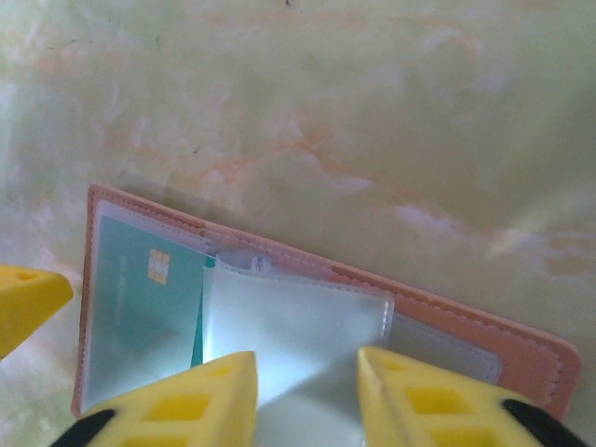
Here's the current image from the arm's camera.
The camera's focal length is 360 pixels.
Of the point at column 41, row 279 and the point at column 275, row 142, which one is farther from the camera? the point at column 41, row 279
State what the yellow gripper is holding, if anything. The gripper doesn't appear to be holding anything; its yellow fingers are open.
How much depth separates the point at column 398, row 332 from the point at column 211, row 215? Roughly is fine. 3 centimeters
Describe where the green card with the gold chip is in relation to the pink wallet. The green card is in a clear pocket on the left side of the pink wallet.
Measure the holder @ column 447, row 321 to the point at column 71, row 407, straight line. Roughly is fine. 18 centimeters
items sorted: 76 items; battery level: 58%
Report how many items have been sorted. 76 items
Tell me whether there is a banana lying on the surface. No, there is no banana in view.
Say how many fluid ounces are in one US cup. 8 fluid ounces
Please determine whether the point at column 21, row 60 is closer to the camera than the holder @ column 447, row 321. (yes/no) no
